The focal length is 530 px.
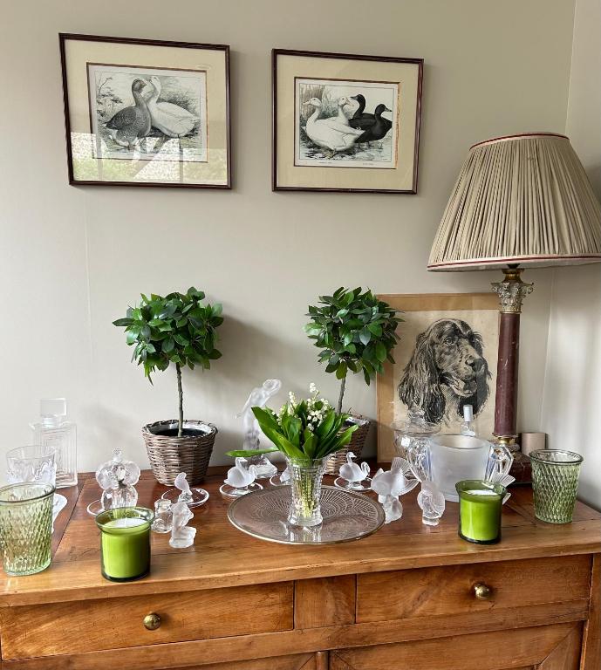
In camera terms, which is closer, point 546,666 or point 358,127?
point 546,666

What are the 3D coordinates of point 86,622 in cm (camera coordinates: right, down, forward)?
(-40, 53, 98)

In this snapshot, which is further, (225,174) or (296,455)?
(225,174)

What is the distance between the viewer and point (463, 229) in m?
1.33

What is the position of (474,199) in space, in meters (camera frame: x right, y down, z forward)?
(0.44, -0.34, 1.33)

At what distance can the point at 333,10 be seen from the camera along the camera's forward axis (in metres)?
1.47

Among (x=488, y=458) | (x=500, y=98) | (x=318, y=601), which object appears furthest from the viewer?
(x=500, y=98)

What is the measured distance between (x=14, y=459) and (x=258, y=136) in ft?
3.42

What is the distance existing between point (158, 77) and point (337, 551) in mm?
1257

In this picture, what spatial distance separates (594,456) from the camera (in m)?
1.42

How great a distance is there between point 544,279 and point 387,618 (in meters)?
1.10

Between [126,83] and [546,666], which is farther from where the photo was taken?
[126,83]

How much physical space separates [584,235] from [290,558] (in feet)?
3.20

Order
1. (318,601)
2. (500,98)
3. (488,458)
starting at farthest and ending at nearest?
(500,98)
(488,458)
(318,601)

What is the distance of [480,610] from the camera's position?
1.12m

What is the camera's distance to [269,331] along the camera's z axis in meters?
1.55

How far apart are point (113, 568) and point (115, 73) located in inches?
47.1

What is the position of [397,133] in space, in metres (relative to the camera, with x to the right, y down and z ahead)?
(0.28, -0.58, 1.53)

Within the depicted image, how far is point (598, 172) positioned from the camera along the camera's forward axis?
1.44 metres

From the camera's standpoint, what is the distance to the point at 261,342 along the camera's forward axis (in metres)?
1.55

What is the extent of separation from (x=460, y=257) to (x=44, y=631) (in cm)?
119

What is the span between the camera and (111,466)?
4.21 feet

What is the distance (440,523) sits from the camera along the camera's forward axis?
1.19 m
